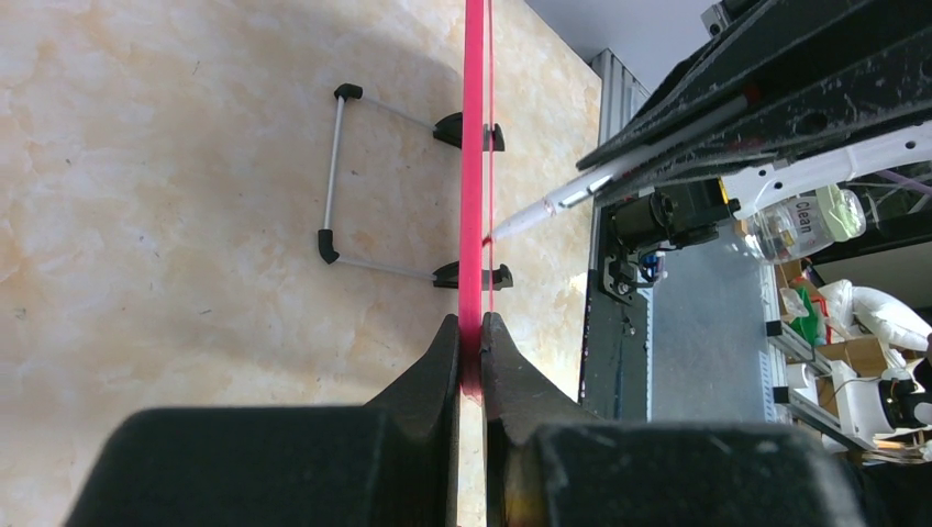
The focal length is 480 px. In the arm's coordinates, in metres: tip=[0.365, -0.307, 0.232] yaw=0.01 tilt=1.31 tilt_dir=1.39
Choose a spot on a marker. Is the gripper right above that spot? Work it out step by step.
Marker: at (577, 191)
Spot straight below the gripper: (276, 389)
Error right in the image ≈ 0.050 m
Error up in the image ≈ 0.064 m
Image right, in the arm's axes = (cos(yaw), sin(yaw)) = (cos(0.01), sin(0.01)) = (1.000, 0.010)
Image up, in the arm's axes = (-sin(yaw), cos(yaw)) = (-0.010, 1.000)
Move = error right × image right + error up × image up = 0.050 × (1.000, 0.010) + 0.064 × (-0.010, 1.000) = (0.049, 0.065) m
Goal = tip + move = (0.365, -0.307) + (0.049, 0.065) = (0.414, -0.242) m
Distance to move = √(0.049² + 0.065²) = 0.081 m
Lined up (within 0.02 m)? 0.081 ≥ 0.02, so no
